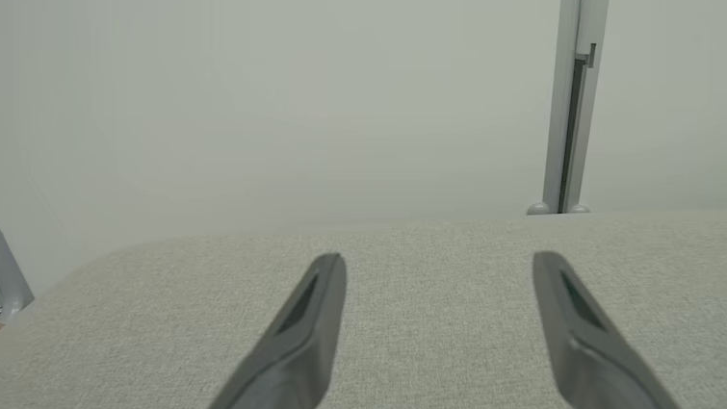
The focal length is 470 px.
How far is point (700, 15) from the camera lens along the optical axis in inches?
24.54

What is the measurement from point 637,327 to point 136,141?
0.797m

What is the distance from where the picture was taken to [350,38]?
0.727 metres

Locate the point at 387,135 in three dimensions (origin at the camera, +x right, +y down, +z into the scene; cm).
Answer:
(4.1, -11.2, 78.0)

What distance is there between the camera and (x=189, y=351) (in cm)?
33.3

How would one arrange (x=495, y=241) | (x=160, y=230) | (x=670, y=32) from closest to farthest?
(x=495, y=241) < (x=670, y=32) < (x=160, y=230)

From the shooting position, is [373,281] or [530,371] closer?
[530,371]

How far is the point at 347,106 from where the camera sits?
76.9cm

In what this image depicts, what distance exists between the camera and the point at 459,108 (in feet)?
2.447

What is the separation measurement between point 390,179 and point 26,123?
586 mm

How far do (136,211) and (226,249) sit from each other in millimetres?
487

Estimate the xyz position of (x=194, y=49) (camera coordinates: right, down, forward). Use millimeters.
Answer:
(-247, -229, 765)

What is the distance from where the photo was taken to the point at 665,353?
0.259m

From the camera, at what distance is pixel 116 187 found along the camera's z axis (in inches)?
34.59

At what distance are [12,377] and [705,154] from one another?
35.32 inches

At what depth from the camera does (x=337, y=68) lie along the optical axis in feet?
2.451

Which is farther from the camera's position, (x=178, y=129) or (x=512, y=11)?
(x=178, y=129)

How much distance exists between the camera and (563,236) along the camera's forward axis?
1.384 feet

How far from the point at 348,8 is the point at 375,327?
0.534 metres

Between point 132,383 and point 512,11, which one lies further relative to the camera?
point 512,11

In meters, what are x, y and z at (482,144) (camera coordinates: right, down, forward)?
(0.196, -0.099, 0.766)

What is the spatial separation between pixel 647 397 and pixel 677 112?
79.2 centimetres

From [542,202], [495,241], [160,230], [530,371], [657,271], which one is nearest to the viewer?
[530,371]
